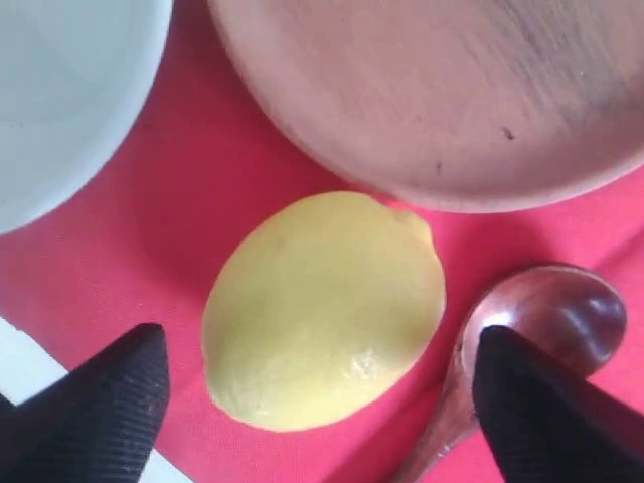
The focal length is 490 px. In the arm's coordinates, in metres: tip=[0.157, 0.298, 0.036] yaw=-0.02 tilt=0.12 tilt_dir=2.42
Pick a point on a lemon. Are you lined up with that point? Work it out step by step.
Lemon: pixel (323, 307)
Where the gripper would land: (326, 360)
Offset right in the image ≈ 0.000 m
Offset up in the image ≈ 0.014 m
Image right, in the arm's axes = (cos(yaw), sin(yaw)) = (cos(-0.02), sin(-0.02)) = (1.000, -0.020)
Image up, in the arm's axes = (-sin(yaw), cos(yaw)) = (0.020, 1.000)
Move = offset right × image right + offset up × image up = 0.000 × (1.000, -0.020) + 0.014 × (0.020, 1.000) = (0.000, 0.014) m
Target = tip + move = (0.157, 0.298) + (0.000, 0.014) = (0.157, 0.312) m
Distance to move = √(0.000² + 0.014²) = 0.014 m
Lined up (within 0.02 m)? 0.014 < 0.02, so yes
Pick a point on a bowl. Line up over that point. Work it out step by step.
Bowl: pixel (59, 100)
Where the gripper would land: (326, 360)
Offset right in the image ≈ -0.083 m
Offset up in the image ≈ 0.057 m
Image right, in the arm's axes = (cos(yaw), sin(yaw)) = (cos(-0.02), sin(-0.02)) = (1.000, -0.020)
Image up, in the arm's axes = (-sin(yaw), cos(yaw)) = (0.020, 1.000)
Move = offset right × image right + offset up × image up = -0.083 × (1.000, -0.020) + 0.057 × (0.020, 1.000) = (-0.082, 0.059) m
Target = tip + move = (0.157, 0.298) + (-0.082, 0.059) = (0.075, 0.357) m
Distance to move = √((-0.082)² + 0.059²) = 0.101 m
Already lined up (within 0.02 m)? 0.101 ≥ 0.02, so no
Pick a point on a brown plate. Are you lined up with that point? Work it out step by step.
Brown plate: pixel (433, 92)
Where the gripper would land: (326, 360)
Offset right in the image ≈ 0.027 m
Offset up in the image ≈ 0.063 m
Image right, in the arm's axes = (cos(yaw), sin(yaw)) = (cos(-0.02), sin(-0.02)) = (1.000, -0.020)
Image up, in the arm's axes = (-sin(yaw), cos(yaw)) = (0.020, 1.000)
Move = offset right × image right + offset up × image up = 0.027 × (1.000, -0.020) + 0.063 × (0.020, 1.000) = (0.028, 0.062) m
Target = tip + move = (0.157, 0.298) + (0.028, 0.062) = (0.185, 0.360) m
Distance to move = √(0.028² + 0.062²) = 0.068 m
Lined up (within 0.02 m)? 0.068 ≥ 0.02, so no
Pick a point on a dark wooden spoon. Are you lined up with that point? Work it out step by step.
Dark wooden spoon: pixel (542, 322)
Where the gripper would land: (326, 360)
Offset right in the image ≈ 0.062 m
Offset up in the image ≈ -0.002 m
Image right, in the arm's axes = (cos(yaw), sin(yaw)) = (cos(-0.02), sin(-0.02)) = (1.000, -0.020)
Image up, in the arm's axes = (-sin(yaw), cos(yaw)) = (0.020, 1.000)
Move = offset right × image right + offset up × image up = 0.062 × (1.000, -0.020) + (-0.002) × (0.020, 1.000) = (0.062, -0.003) m
Target = tip + move = (0.157, 0.298) + (0.062, -0.003) = (0.219, 0.295) m
Distance to move = √(0.062² + (-0.003)²) = 0.062 m
Lined up (within 0.02 m)? 0.062 ≥ 0.02, so no
